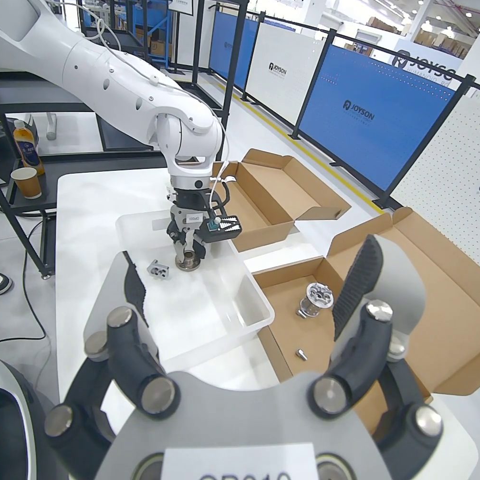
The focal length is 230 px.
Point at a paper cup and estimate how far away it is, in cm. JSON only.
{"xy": [25, 178], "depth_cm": 74.3}
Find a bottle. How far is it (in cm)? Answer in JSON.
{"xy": [23, 136], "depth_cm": 78.3}
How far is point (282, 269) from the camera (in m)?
0.483
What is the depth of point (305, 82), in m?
2.452
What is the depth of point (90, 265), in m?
0.434
